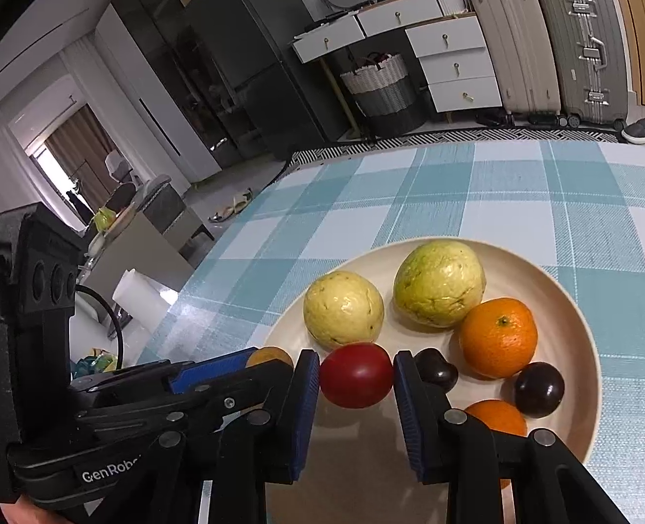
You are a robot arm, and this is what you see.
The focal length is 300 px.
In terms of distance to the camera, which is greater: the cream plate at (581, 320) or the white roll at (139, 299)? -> white roll
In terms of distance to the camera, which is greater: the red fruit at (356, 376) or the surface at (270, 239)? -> surface at (270, 239)
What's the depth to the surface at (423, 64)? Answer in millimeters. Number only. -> 1176
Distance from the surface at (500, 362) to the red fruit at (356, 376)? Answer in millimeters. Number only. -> 67
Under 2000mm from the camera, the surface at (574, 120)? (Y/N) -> Y
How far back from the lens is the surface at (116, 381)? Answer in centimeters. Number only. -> 12.8
